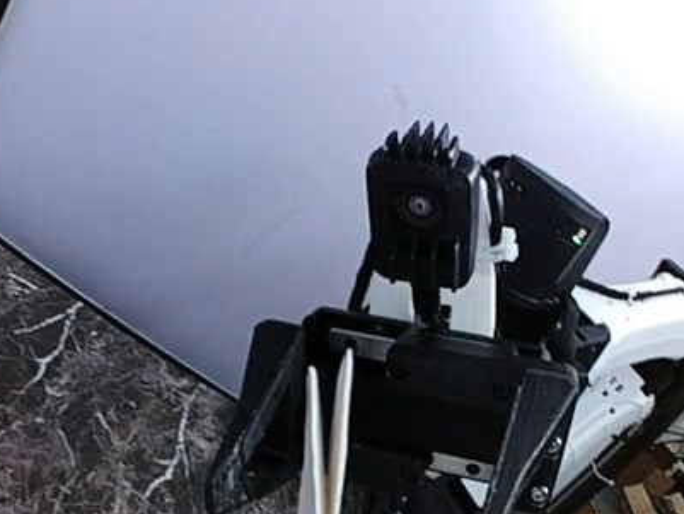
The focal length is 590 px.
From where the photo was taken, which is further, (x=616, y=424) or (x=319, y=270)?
(x=319, y=270)

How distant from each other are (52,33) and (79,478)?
52.5cm

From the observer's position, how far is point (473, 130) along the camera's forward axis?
2.037 ft

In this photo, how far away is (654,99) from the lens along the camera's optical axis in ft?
1.913

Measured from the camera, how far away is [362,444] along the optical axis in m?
0.229

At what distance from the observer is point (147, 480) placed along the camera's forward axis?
495 millimetres

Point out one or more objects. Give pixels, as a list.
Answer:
- letter (326, 475)

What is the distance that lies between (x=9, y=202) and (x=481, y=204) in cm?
70.8

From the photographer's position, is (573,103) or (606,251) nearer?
(573,103)

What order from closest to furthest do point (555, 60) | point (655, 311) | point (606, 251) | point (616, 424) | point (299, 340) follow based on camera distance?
point (299, 340) → point (655, 311) → point (616, 424) → point (555, 60) → point (606, 251)

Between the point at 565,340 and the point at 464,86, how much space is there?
1.201 feet

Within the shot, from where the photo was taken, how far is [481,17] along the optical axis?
582 mm

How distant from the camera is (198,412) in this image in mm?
620

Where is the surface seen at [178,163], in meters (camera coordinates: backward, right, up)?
(-0.666, -0.192, 0.112)

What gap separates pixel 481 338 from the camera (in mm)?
220

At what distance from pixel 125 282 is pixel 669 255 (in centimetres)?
68.2

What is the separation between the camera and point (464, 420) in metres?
0.220

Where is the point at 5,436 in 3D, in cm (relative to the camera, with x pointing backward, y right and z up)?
(-43.3, -29.1, -15.3)
